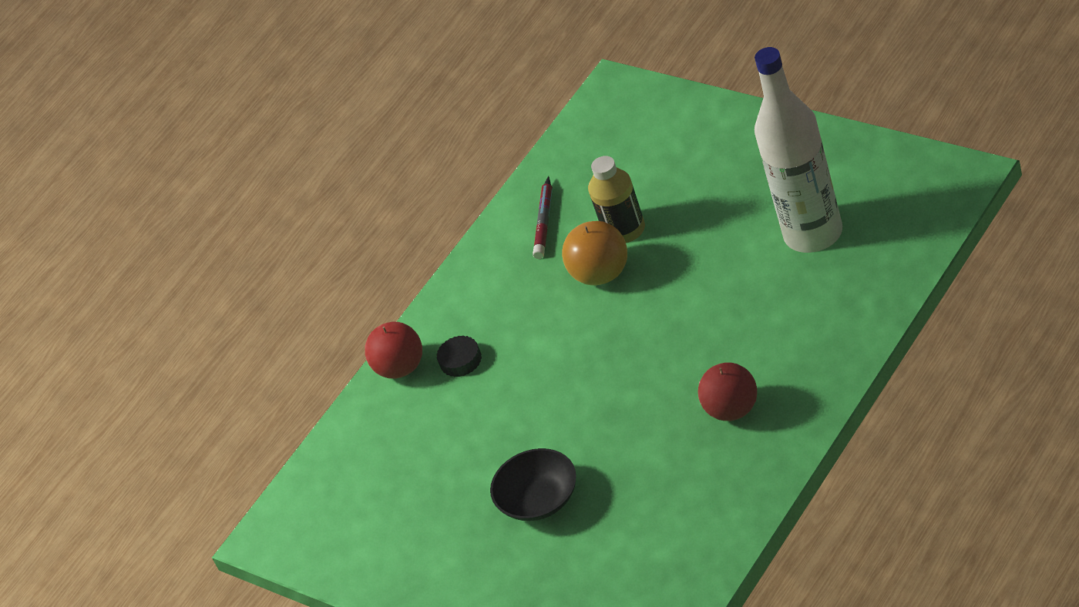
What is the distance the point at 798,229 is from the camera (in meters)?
3.335

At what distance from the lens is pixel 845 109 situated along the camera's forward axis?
184.58 inches

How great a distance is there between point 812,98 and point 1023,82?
36.7cm

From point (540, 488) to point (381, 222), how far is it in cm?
165.6

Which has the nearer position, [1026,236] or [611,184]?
[611,184]

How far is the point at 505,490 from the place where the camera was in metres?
3.205

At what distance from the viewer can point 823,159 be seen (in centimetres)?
328.0

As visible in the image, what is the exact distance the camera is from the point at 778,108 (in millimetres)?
3212

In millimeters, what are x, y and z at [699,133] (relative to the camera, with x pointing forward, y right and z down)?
(3560, 212, -225)

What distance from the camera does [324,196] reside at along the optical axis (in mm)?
4882

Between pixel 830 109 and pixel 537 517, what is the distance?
1738 millimetres

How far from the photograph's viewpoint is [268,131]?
16.554ft

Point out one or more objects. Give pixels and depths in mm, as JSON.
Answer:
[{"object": "bowl", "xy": [533, 484], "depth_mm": 3212}, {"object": "bottle", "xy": [615, 199], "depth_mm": 3399}]

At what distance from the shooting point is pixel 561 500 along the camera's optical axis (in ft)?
10.440

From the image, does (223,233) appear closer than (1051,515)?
No

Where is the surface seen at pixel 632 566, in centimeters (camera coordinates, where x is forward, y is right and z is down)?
(309.6, 10.7, 30.3)

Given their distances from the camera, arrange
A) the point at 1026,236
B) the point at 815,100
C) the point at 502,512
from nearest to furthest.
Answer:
the point at 502,512 → the point at 1026,236 → the point at 815,100

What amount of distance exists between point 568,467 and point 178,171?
79.61 inches
